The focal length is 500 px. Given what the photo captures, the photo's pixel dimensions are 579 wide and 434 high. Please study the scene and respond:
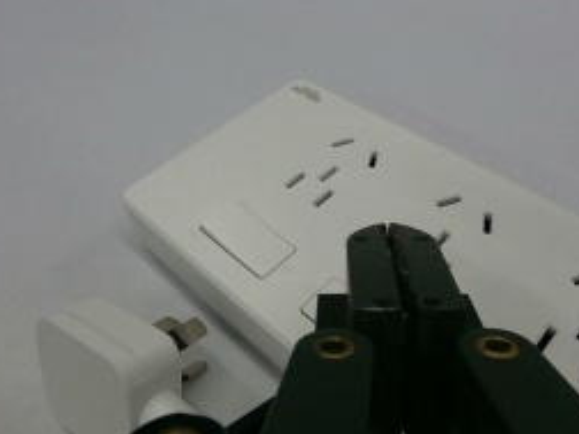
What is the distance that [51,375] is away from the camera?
0.436 ft

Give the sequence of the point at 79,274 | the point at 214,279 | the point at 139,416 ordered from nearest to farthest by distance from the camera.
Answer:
the point at 139,416 < the point at 214,279 < the point at 79,274

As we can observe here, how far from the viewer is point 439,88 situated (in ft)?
0.745

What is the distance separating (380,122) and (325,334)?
0.390 feet

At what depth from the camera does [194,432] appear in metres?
0.059

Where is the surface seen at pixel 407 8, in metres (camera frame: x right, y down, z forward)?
(0.067, -0.118, 0.279)

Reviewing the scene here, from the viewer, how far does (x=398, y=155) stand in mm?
164

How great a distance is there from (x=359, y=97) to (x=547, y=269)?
0.423 feet

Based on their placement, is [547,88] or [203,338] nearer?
[203,338]

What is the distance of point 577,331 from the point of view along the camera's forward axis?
0.375 ft

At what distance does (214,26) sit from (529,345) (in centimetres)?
26.9

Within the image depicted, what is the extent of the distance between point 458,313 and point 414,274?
1.2 cm

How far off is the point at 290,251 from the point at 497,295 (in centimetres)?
5.8

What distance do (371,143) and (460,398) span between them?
114 mm

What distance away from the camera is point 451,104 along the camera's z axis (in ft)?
0.714

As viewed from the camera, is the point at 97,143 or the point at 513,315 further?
the point at 97,143

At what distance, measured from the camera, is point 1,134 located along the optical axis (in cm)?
24.6

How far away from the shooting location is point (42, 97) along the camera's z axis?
263 millimetres

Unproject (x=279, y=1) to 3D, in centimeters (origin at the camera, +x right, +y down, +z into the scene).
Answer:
(-0.5, -12.8, 30.3)

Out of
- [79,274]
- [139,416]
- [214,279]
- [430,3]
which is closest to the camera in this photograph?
[139,416]

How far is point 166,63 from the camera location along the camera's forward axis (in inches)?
10.64

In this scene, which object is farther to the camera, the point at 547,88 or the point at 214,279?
the point at 547,88

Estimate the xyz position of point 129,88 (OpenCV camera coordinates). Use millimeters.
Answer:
(-78, -63, 259)
